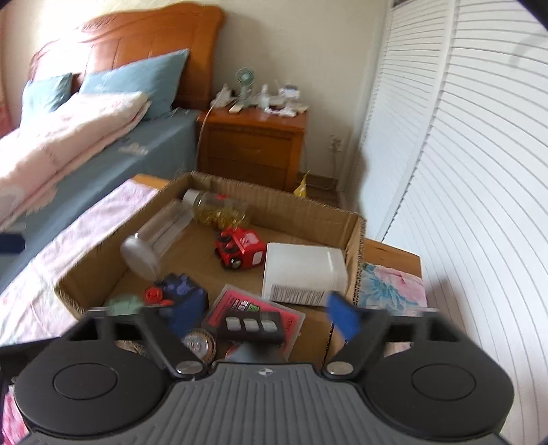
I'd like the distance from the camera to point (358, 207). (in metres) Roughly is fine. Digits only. 1.21
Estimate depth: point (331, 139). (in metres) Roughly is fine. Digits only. 1.39
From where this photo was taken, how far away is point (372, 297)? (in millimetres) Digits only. 298
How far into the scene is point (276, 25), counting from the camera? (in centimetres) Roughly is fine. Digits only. 101
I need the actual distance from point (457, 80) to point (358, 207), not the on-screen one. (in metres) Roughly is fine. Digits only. 0.87
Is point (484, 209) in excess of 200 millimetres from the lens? yes
